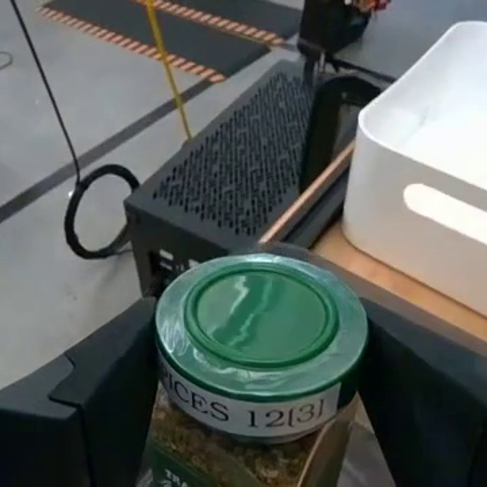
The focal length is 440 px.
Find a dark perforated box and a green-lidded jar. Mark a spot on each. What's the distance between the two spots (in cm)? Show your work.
Dark perforated box: at (211, 200), depth ≈ 70.2 cm
Green-lidded jar: at (263, 317), depth ≈ 8.7 cm
Gap in the image plane ≈ 8.9 cm
Depth gap = 70.2 − 8.7 = 61.5 cm
Distance = √(gap in the image plane² + depth gap²) = √(8.9² + 61.5²) = 62.1 cm
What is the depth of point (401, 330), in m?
0.085
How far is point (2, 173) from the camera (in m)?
1.634
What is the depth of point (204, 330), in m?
0.084
